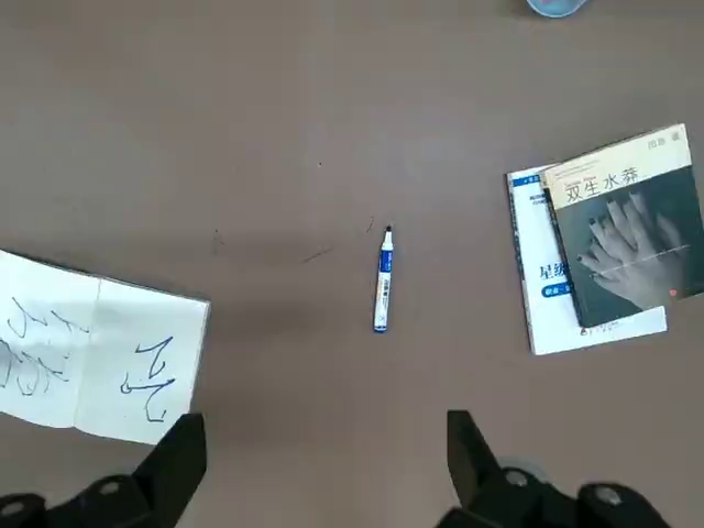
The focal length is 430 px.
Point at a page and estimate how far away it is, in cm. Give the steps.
Location: (140, 371)
Opposite edges: (89, 354), (195, 374)
Span in pixels = sqrt((195 - 89)**2 + (374 - 354)**2) = 108 px
Physical span ~ 13.9 cm
Depth = focal length * physical span / span in pixels = 430 * 13.9 / 108 = 55.3 cm
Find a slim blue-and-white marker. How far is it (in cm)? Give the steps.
Location: (387, 246)
Opposite edges: (379, 332), (389, 226)
Span in pixels = sqrt((389 - 379)**2 + (332 - 226)**2) = 106 px
Physical span ~ 13.6 cm
Depth = focal length * physical span / span in pixels = 430 * 13.6 / 106 = 55.2 cm
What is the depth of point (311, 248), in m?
0.540
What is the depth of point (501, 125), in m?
0.518
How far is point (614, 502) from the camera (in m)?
0.086
